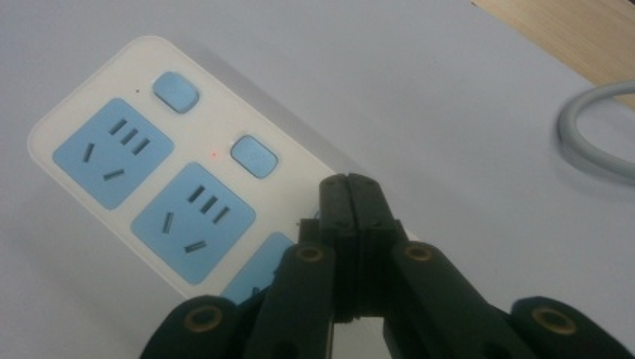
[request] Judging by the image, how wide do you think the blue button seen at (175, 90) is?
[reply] 1.2 centimeters
